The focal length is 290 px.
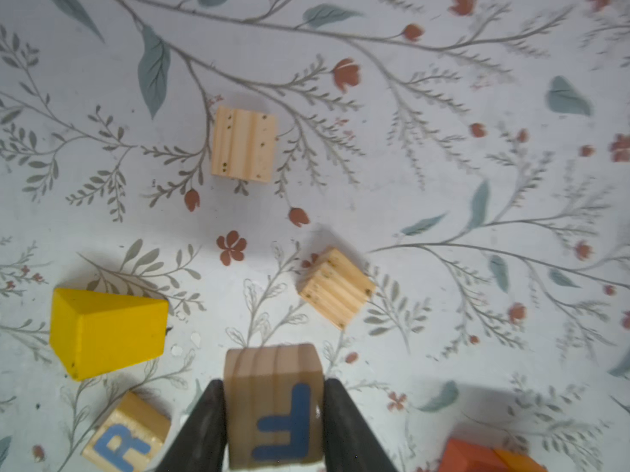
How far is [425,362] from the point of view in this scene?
183 mm

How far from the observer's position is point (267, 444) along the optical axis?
82 millimetres

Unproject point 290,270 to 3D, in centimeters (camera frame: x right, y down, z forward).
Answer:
(-1.5, 1.8, 16.0)

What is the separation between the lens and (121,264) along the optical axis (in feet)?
0.459

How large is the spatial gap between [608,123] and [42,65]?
0.309 m

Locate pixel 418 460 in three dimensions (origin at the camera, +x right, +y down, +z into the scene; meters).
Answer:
(0.061, 0.128, 0.189)

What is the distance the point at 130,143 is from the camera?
0.444 ft

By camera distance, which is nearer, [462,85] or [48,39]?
[48,39]

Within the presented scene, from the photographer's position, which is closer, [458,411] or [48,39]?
[48,39]

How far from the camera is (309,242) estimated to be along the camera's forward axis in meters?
0.161

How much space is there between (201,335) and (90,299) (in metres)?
0.057

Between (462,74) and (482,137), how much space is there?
0.112 feet

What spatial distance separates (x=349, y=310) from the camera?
0.506ft

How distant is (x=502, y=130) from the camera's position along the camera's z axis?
0.587ft

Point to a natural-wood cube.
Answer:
[273,404]

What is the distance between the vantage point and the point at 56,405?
5.48 inches

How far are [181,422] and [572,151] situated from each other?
268 millimetres

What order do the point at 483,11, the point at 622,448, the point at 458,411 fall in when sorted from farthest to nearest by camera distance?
1. the point at 622,448
2. the point at 458,411
3. the point at 483,11
